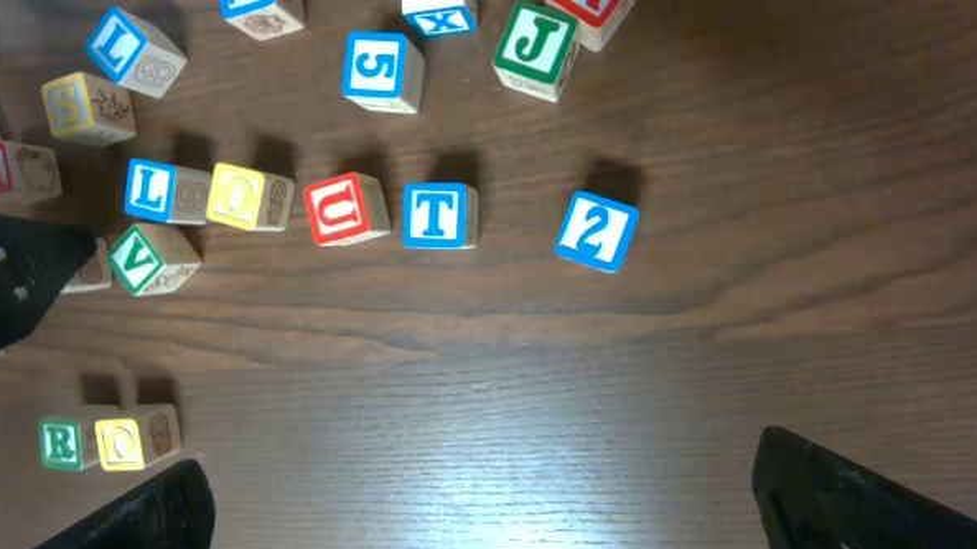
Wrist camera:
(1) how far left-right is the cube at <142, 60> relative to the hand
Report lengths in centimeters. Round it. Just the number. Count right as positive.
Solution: -17
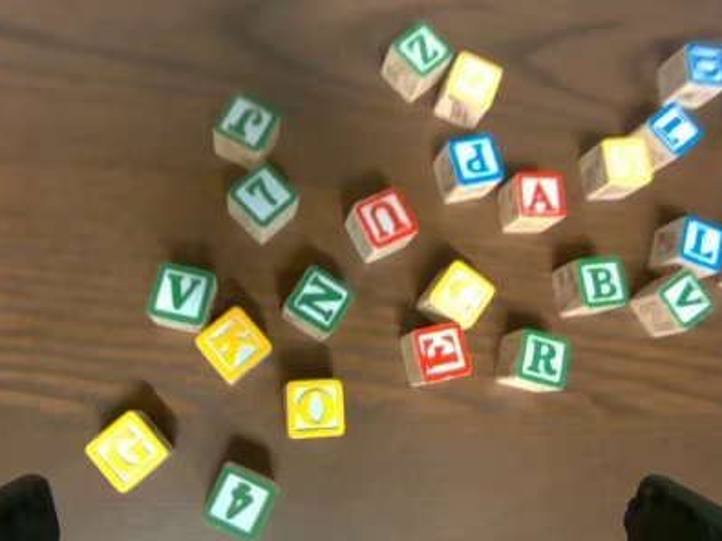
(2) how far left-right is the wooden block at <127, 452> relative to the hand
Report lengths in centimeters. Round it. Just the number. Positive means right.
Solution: -11
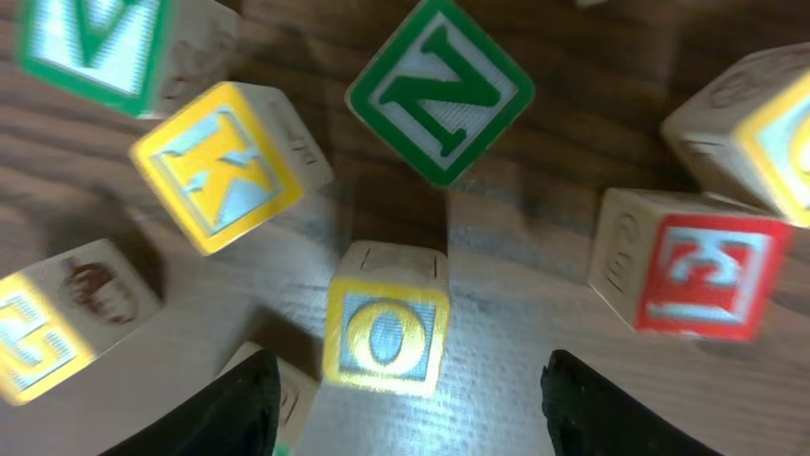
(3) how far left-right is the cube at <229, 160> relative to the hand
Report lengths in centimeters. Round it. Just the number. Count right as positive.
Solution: -4
